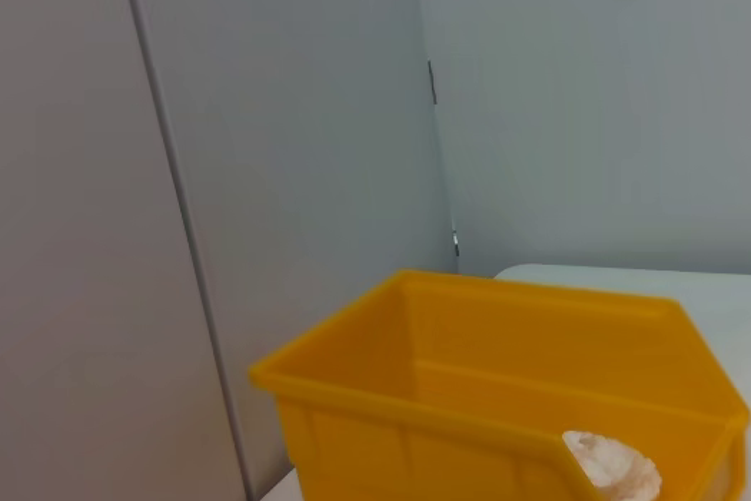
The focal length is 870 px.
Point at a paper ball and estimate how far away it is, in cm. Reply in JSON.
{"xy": [611, 471], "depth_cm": 45.8}
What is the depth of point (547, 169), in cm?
84.2
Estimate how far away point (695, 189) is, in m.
0.793
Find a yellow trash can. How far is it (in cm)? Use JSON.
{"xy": [424, 412], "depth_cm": 39.1}
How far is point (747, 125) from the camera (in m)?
0.760
